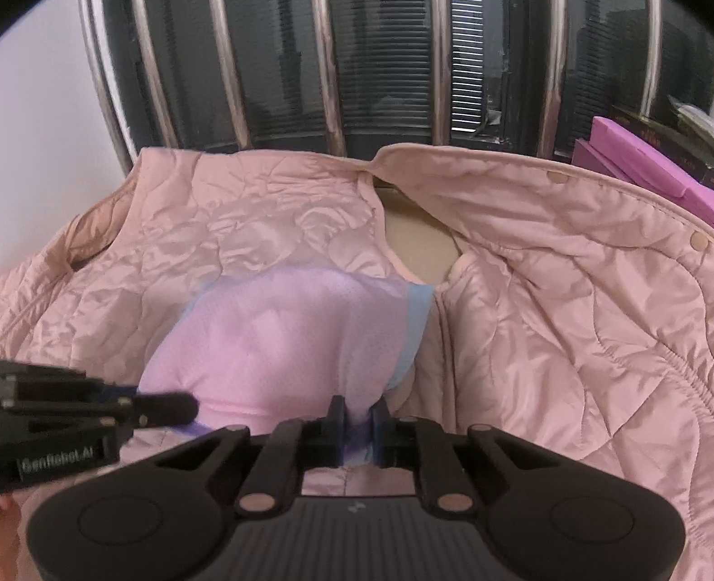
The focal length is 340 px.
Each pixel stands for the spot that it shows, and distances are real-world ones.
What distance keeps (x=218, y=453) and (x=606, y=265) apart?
235 millimetres

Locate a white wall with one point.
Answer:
(37, 132)

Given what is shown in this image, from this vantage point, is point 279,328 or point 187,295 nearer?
point 279,328

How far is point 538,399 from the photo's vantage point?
0.171 metres

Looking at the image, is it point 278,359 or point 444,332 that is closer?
point 278,359

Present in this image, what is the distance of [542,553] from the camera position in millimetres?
35

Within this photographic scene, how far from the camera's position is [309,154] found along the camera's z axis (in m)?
0.386

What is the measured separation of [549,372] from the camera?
18.5cm

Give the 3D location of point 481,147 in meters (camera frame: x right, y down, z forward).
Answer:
(0.181, -0.214, 0.443)

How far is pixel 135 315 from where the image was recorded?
0.854 ft

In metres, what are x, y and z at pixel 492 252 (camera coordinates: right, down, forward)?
(0.109, -0.033, 0.256)

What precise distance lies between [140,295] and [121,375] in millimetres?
96

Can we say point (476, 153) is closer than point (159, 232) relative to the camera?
Yes

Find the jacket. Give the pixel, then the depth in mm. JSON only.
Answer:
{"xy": [562, 291], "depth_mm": 211}

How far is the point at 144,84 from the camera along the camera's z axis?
45.3 centimetres

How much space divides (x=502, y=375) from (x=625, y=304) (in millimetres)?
102

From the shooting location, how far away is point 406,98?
1.227 ft

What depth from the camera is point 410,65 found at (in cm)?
34.3

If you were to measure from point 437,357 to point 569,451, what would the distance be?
0.101m
